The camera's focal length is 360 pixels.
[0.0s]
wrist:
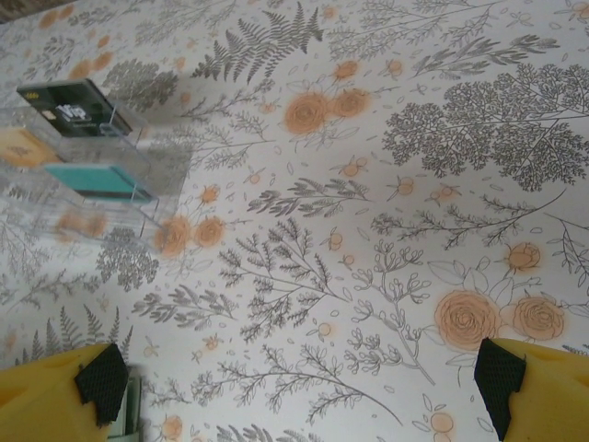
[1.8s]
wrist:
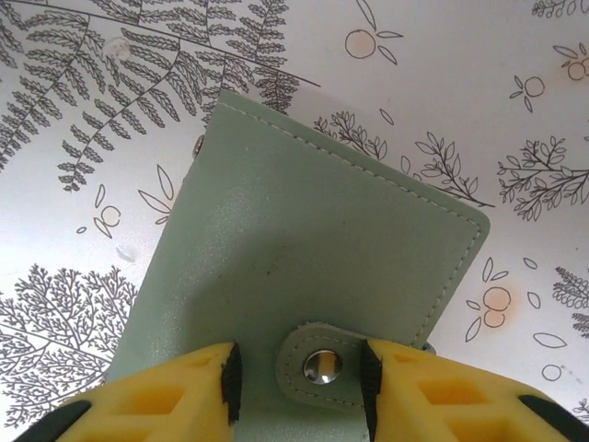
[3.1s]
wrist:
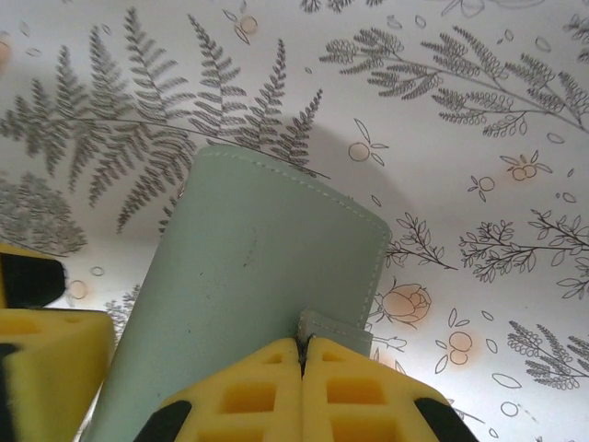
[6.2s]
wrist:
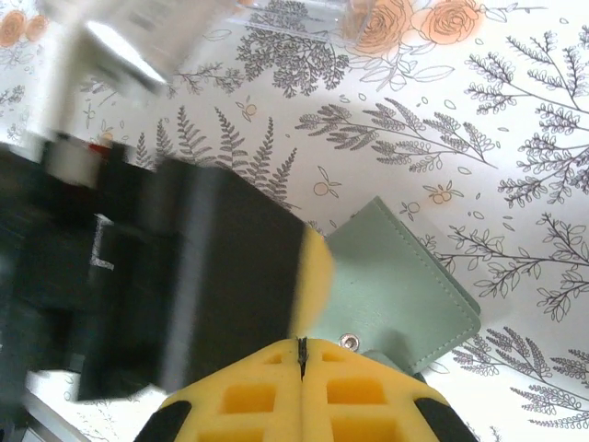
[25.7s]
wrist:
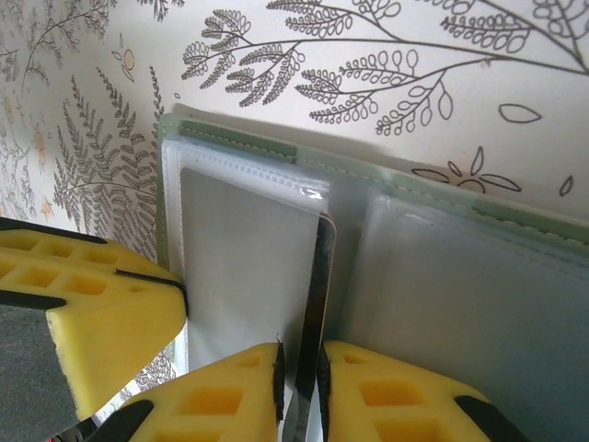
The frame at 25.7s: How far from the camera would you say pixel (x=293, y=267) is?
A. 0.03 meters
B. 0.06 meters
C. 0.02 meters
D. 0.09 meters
D. 0.09 meters
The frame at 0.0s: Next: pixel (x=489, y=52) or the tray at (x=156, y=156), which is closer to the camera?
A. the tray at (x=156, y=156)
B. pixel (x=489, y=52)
B. pixel (x=489, y=52)
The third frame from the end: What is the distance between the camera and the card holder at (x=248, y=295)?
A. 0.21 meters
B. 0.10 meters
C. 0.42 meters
B. 0.10 meters
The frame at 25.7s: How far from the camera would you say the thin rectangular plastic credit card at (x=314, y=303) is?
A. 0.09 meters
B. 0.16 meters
A. 0.09 meters
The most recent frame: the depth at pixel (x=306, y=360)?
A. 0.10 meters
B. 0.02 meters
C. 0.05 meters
A. 0.10 meters
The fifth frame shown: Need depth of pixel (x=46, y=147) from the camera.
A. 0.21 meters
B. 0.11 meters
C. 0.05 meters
A. 0.21 meters
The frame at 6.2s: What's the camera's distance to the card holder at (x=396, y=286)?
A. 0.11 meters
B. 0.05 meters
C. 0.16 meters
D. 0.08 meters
C. 0.16 meters
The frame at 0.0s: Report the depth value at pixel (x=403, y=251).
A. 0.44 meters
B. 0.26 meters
B. 0.26 meters
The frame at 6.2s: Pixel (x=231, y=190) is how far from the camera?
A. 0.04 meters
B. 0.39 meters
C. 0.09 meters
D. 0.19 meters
C. 0.09 meters
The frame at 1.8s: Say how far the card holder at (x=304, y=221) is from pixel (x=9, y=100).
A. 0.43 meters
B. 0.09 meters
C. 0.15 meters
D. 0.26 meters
B. 0.09 meters
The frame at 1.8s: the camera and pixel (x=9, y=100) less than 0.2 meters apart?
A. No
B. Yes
B. Yes
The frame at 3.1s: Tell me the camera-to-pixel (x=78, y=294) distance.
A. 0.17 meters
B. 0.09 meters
A. 0.17 meters
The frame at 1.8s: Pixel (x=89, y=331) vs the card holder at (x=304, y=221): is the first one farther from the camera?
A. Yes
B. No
A. Yes
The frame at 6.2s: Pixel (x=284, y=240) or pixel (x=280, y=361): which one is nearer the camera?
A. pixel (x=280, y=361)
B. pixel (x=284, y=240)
A. pixel (x=280, y=361)
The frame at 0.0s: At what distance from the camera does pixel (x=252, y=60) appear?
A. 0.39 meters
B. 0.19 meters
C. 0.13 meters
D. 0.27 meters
A. 0.39 meters
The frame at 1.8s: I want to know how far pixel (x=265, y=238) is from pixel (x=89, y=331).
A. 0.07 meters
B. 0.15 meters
A. 0.07 meters
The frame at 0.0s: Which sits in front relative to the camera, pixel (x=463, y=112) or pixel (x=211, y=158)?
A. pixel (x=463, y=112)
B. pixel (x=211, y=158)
A. pixel (x=463, y=112)
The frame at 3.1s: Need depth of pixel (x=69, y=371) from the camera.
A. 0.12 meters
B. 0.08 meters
B. 0.08 meters
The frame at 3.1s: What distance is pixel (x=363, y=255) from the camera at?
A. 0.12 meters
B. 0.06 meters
A. 0.12 meters
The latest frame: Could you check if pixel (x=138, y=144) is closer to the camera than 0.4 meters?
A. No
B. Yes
B. Yes
